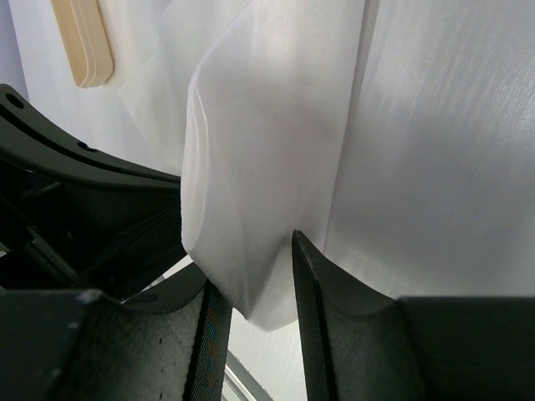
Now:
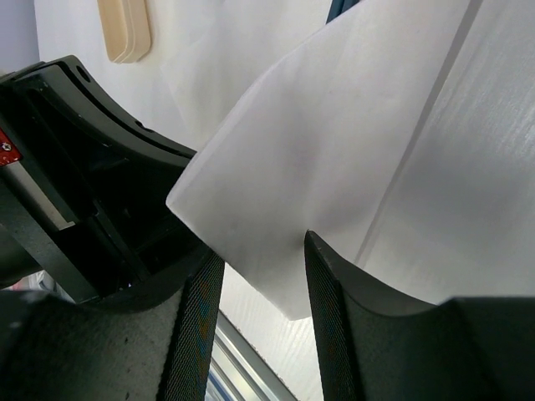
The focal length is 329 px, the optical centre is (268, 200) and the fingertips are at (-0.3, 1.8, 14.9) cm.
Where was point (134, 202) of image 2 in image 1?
[78, 225]
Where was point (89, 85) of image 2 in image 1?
[21, 112]
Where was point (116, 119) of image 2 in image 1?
[51, 142]
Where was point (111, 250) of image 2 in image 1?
[56, 275]
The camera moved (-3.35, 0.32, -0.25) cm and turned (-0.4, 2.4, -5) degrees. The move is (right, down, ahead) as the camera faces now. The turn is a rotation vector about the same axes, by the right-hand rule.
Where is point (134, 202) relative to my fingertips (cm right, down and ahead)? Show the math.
Same point in image 1: (78, 225)
Lens distortion: small
Without the rotation = (78, 225) rotated by (0.4, -2.4, 5) degrees = (58, 206)
Shift in x = 58 − 134 = -76 px
Pixels from centre = 58 − 268 = -210 px
Depth = (focal length × move right − pixels from centre × move ahead) ÷ shift = (329 × (-3.35) − (-210) × (-0.25)) ÷ (-76) = (-1102.15 − 52.5) ÷ (-76) = -1154.65 ÷ (-76) = 15.2 cm
Right of the camera = (x − centre x) × depth ÷ focal length = (134 − 268) × 15.2 ÷ 329 = -6.2 cm
Down from the camera = (y − centre y) × depth ÷ focal length = (202 − 200) × 15.2 ÷ 329 = 0.1 cm
From the fingertips = (right, down, depth) − fingertips = (-6.2, 0.1, 15.2) − (-0.3, 1.8, 14.9) = (-5.9, -1.7, 0.3) cm
If I closed now, would that point be between the fingertips? no
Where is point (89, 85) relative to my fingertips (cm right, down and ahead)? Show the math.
Same point in image 1: (21, 112)
Lens distortion: small
Without the rotation = (21, 112) rotated by (0.4, -2.4, 5) degrees = (7, 84)
Shift in x = 7 − 89 = -82 px
Pixels from centre = 7 − 268 = -261 px
Depth = (focal length × move right − pixels from centre × move ahead) ÷ shift = (329 × (-3.35) − (-261) × (-0.25)) ÷ (-82) = (-1102.15 − 65.25) ÷ (-82) = -1167.4 ÷ (-82) = 14.2 cm
Right of the camera ≈ -7.8 cm
Down from the camera ≈ -5.1 cm
From the fingertips = (right, down, depth) − fingertips = (-7.8, -5.1, 14.2) − (-0.3, 1.8, 14.9) = (-7.5, -6.9, -0.7) cm
If I closed now, would that point be between the fingertips? no
